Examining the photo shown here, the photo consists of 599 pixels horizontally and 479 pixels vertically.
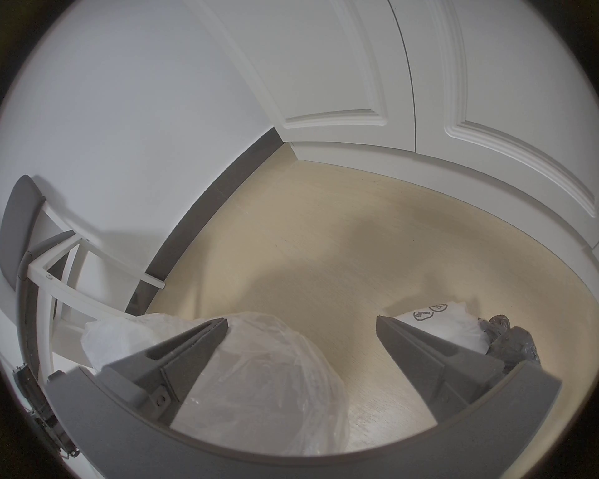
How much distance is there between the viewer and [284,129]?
0.419 metres

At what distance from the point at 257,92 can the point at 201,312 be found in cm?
61.9

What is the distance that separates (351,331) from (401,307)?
85 millimetres

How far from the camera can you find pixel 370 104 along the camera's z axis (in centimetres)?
21.0

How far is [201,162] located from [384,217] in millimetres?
625

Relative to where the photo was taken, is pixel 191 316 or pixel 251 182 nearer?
pixel 191 316

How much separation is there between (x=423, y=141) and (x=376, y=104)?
98 mm

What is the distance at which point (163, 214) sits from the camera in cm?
48.8

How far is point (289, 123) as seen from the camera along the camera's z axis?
38.6cm

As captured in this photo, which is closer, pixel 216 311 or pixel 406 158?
pixel 406 158

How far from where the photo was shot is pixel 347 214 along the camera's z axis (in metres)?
0.338

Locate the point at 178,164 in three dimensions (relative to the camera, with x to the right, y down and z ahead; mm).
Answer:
(-430, -269, 458)

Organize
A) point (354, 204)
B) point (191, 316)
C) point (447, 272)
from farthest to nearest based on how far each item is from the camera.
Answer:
point (191, 316) > point (354, 204) > point (447, 272)

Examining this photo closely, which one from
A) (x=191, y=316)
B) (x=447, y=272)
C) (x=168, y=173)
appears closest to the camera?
(x=447, y=272)

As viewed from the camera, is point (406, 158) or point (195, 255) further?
point (195, 255)

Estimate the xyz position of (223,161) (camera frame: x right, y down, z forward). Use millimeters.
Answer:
(-302, -309, 562)

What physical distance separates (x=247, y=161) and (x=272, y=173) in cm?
14.9

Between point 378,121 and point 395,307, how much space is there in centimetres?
31.0

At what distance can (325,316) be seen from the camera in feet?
0.826

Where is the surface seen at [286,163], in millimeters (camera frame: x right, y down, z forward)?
(-50, -286, 574)

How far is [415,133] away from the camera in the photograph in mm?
198

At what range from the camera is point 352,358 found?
199 mm

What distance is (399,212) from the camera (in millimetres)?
285
